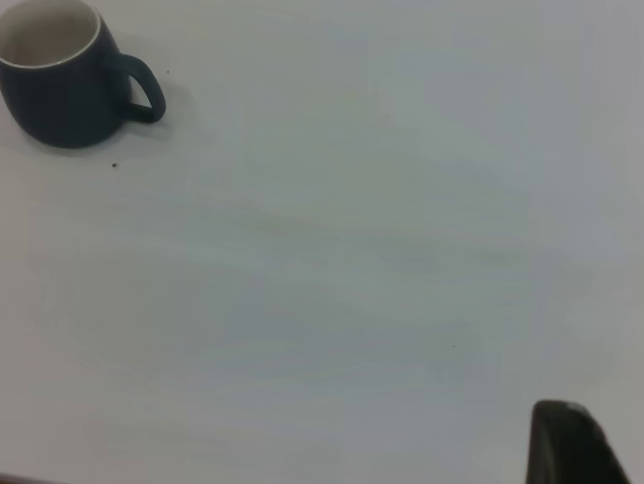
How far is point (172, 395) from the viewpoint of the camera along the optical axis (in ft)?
1.578

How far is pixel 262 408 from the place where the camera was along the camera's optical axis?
475mm

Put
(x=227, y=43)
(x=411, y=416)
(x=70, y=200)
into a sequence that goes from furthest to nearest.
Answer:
(x=227, y=43) > (x=70, y=200) > (x=411, y=416)

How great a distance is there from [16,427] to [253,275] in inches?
6.94

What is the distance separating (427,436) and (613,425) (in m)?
0.116

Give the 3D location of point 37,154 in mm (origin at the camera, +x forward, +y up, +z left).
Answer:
(583, 67, 217)

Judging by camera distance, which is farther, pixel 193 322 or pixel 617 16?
pixel 617 16

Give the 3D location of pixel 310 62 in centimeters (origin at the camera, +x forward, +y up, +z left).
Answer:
(63.0, 15.0, 1.0)

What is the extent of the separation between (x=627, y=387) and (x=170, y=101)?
0.399 metres

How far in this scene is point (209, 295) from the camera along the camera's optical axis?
51.8cm

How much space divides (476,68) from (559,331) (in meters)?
0.241

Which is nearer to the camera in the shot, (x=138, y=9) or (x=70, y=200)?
(x=70, y=200)

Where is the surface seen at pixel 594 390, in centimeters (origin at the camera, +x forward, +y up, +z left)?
(47.7, -9.5, -17.3)

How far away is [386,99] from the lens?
608mm

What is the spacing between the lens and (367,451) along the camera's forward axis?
1.508 ft

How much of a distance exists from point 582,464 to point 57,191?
524 millimetres

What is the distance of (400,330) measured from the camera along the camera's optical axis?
50.1 cm

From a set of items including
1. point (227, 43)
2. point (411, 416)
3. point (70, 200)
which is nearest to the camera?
point (411, 416)

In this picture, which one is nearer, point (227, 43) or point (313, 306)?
point (313, 306)

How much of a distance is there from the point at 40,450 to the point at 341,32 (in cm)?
40.4

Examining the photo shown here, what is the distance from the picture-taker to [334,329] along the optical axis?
503 mm

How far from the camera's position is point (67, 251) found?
0.539m

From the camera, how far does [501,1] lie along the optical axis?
0.663m
